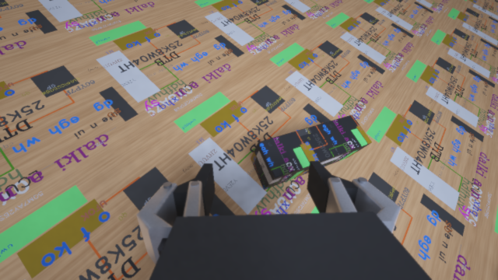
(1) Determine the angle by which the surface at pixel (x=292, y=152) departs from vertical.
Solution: 90 deg
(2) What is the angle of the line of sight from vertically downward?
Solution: 30 deg
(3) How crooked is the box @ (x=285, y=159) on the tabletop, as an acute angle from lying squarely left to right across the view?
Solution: 22 deg
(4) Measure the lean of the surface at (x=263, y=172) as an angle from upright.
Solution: 0 deg
